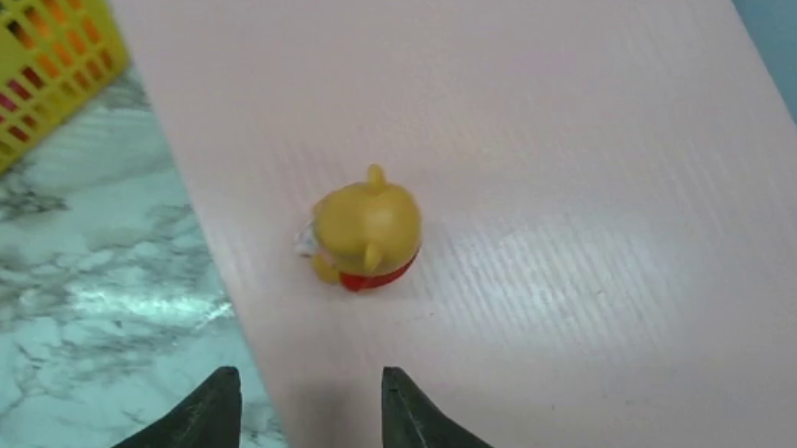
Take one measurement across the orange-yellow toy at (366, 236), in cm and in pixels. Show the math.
Physical size ≈ 2.4 cm
Endpoints: (336, 191), (391, 274)
Size in the image = √((391 - 336)² + (274 - 191)²) = 100 px
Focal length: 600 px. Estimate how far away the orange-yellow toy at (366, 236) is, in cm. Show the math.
Depth = focal length · physical size / size in the image = 600 · 2.4 / 100 = 14.4 cm
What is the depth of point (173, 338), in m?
0.55
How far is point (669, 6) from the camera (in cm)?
18.3
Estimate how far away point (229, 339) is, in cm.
54.4
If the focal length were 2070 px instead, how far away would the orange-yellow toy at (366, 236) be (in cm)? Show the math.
Depth = focal length · physical size / size in the image = 2070 · 2.4 / 100 = 49.7 cm
